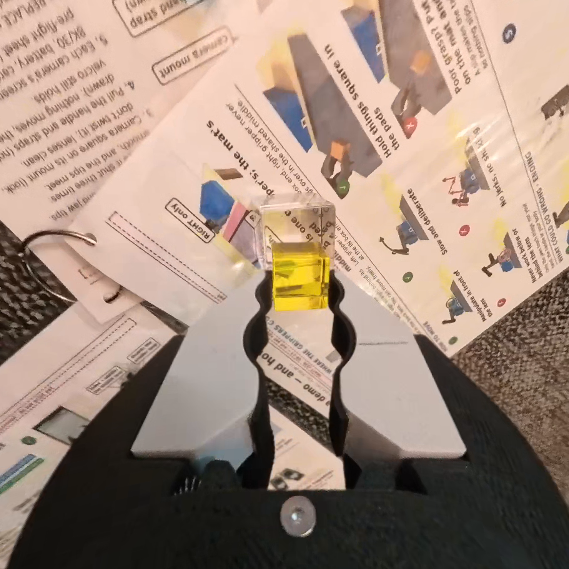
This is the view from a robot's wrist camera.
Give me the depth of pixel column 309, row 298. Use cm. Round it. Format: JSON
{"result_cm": 14}
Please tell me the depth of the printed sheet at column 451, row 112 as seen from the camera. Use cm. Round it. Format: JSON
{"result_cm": 19}
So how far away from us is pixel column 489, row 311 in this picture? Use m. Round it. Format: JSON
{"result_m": 0.26}
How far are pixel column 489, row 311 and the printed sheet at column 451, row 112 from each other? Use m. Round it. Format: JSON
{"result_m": 0.17}
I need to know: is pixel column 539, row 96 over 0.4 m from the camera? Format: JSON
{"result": false}
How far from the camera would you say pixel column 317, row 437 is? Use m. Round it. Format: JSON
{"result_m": 0.29}
